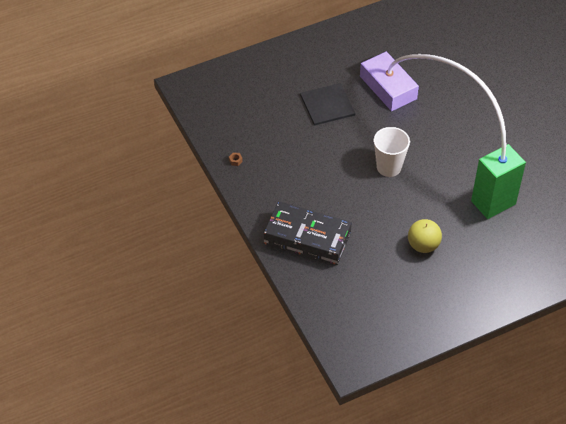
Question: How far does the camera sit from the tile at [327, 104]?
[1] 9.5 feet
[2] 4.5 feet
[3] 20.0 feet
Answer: 1

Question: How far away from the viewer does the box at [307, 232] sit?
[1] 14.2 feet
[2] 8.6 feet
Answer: 2

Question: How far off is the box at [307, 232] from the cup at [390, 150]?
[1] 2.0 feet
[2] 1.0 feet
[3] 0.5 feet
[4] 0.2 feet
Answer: 2

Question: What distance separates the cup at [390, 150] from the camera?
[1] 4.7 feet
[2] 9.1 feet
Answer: 2

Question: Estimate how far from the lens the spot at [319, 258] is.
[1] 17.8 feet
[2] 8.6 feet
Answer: 2

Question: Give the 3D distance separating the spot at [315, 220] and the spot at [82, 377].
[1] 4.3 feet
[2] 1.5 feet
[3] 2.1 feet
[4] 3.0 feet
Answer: 4

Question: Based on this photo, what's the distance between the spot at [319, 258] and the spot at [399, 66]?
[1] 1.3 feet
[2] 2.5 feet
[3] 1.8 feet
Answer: 3

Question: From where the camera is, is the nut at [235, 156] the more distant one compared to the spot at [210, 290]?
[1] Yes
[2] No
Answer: 2

